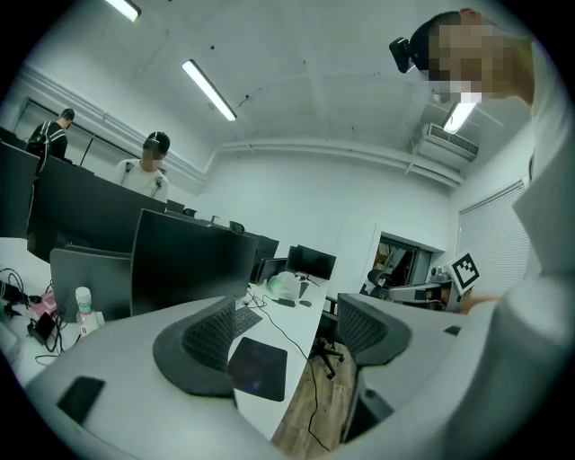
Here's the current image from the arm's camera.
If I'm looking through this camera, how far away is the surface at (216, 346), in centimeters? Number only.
5.8
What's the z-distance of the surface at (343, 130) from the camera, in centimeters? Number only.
211.0
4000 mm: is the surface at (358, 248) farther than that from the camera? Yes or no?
No
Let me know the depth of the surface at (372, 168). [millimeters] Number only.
2048
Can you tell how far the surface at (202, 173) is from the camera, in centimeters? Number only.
265.8
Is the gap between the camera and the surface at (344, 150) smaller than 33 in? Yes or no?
No
